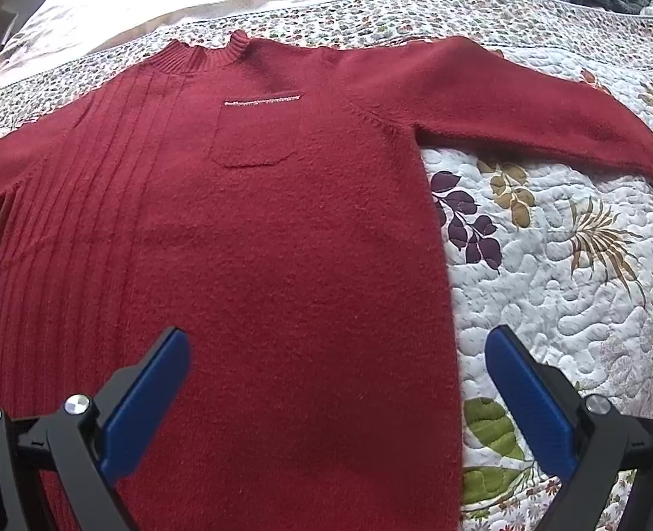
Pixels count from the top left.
The distance from the camera to point <110, 125> is thirty-four centimetres.
The segment joining point <468, 396> and point <137, 322> has a length of twenty-four centimetres.
The camera's distance to point <294, 432> comes out to twenty-one centimetres.
In terms of distance to the camera, between point <273, 180> and point <468, 396> the larger belongs to point <273, 180>.
In the comparison between point <271, 97> and point <196, 351>, the closer to the camera is point <196, 351>.
